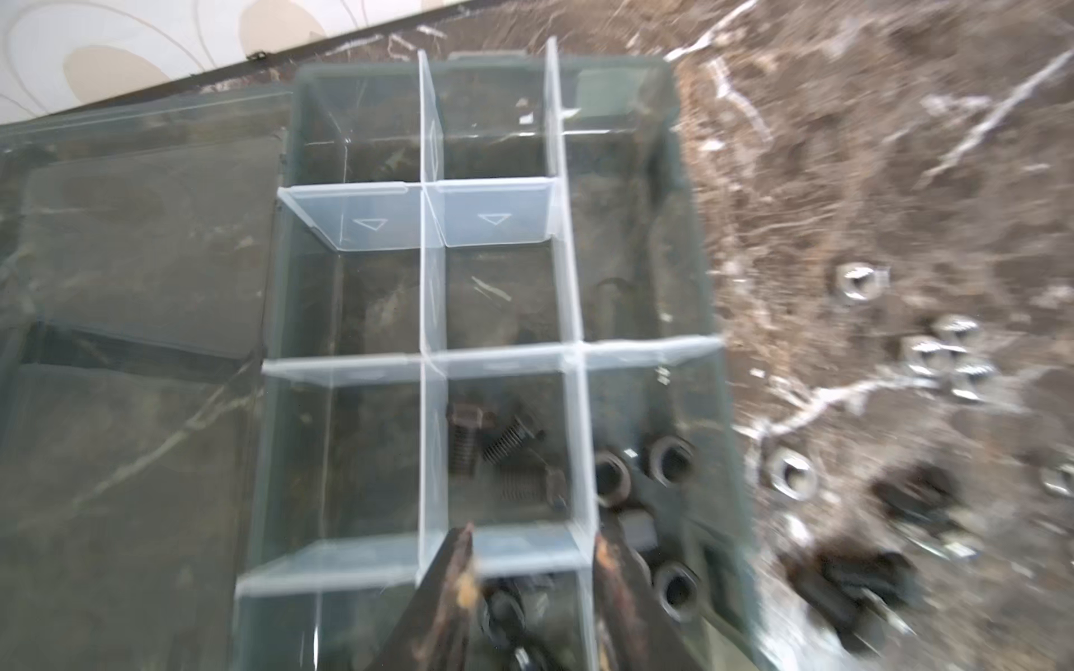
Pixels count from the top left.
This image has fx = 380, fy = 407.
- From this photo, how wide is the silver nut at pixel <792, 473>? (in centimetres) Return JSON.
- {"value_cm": 2.9}
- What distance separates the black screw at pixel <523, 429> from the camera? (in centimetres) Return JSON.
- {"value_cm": 19.8}
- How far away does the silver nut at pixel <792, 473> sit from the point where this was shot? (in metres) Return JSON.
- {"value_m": 0.196}
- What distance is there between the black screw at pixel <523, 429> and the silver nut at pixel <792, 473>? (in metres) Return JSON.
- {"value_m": 0.141}
